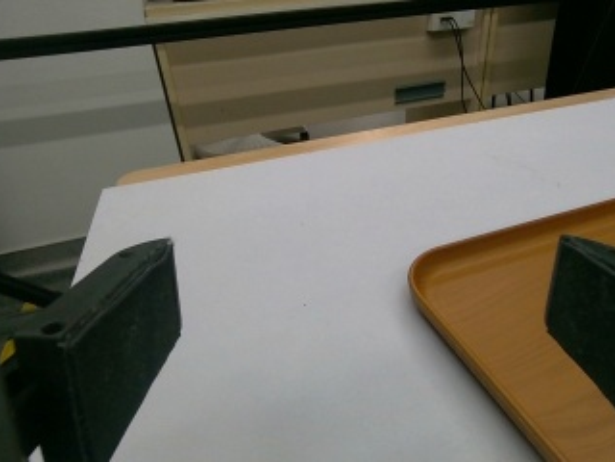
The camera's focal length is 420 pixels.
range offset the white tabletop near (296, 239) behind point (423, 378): 109 millimetres
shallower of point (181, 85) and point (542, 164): Point (542, 164)
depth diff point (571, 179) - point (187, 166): -140 millimetres
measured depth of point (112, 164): 1323 millimetres
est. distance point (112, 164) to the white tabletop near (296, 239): 1216 millimetres
